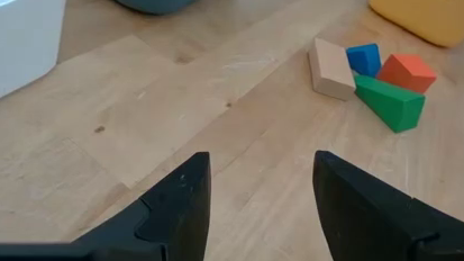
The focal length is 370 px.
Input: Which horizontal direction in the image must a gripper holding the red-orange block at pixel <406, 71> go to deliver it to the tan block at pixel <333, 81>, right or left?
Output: Left
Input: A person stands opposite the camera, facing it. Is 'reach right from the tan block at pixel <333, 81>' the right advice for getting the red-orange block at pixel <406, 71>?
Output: No
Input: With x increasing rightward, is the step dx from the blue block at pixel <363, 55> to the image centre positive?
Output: No
